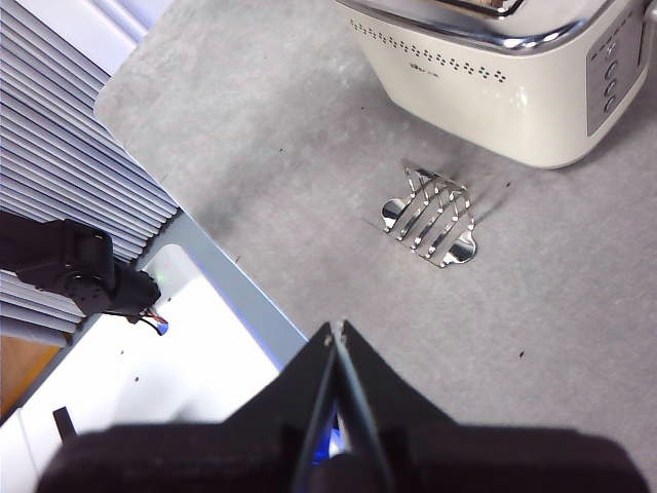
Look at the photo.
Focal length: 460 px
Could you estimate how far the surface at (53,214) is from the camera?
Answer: 1496 millimeters.
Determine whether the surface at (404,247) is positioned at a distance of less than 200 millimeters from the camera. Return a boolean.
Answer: False
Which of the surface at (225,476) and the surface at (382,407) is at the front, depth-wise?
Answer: The surface at (225,476).
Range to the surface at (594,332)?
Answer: 379 millimeters.
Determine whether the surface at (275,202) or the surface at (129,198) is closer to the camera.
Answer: The surface at (275,202).
